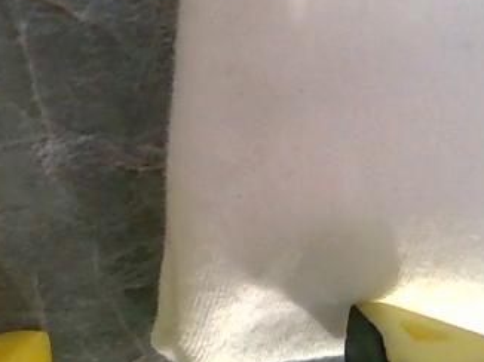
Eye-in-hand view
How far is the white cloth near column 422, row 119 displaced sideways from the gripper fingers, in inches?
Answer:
Right: 1.5 in
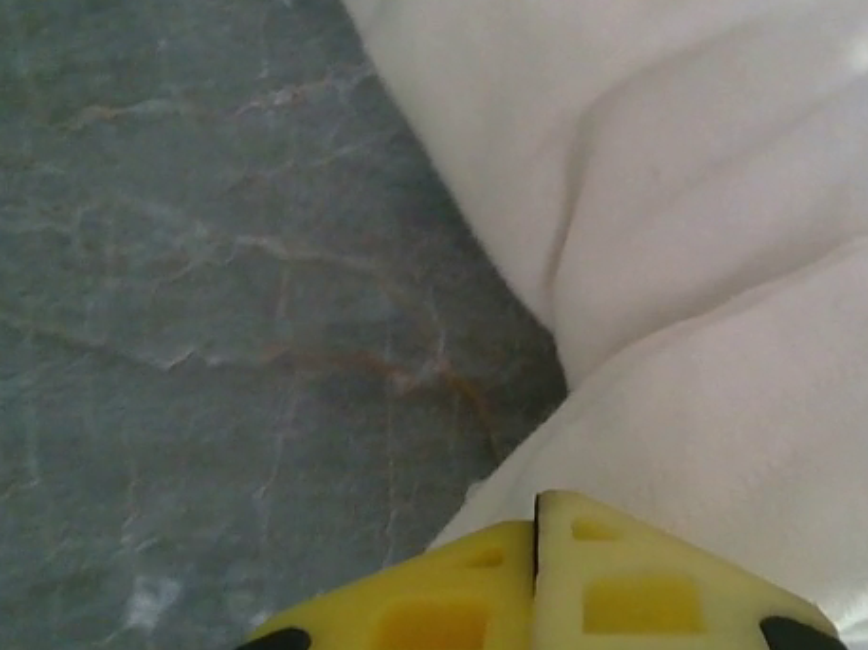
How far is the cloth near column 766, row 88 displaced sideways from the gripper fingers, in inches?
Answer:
Right: 1.4 in
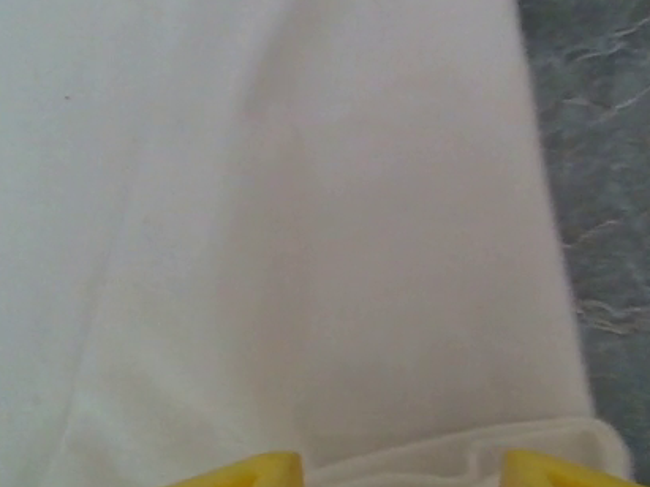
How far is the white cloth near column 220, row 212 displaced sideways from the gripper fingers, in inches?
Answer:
Left: 1.4 in
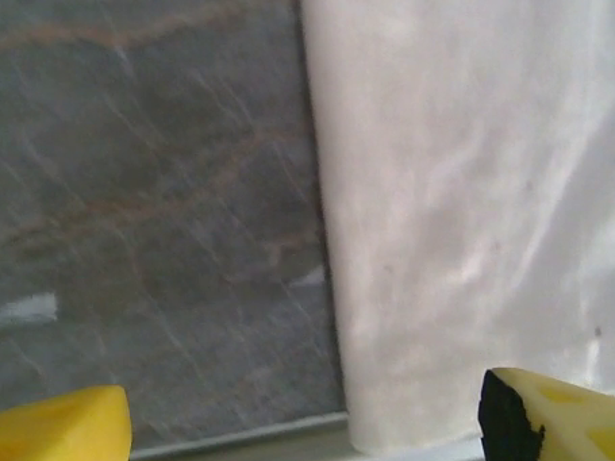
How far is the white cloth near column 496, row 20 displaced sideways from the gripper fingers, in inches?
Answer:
Right: 2.0 in
